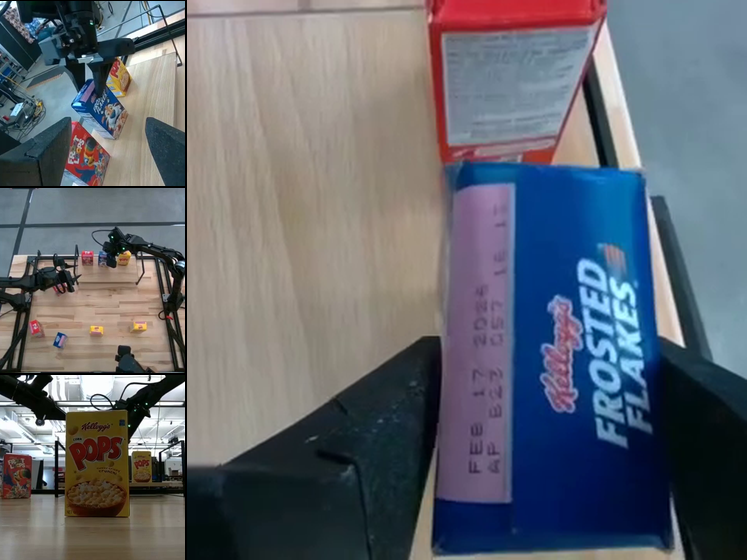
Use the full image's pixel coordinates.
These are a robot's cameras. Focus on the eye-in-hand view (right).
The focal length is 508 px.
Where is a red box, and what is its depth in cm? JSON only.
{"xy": [511, 70], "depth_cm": 12.6}
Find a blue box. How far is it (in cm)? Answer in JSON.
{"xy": [545, 358], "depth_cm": 8.6}
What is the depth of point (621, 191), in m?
0.095
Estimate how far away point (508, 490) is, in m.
0.081
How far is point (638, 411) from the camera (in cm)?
8.6
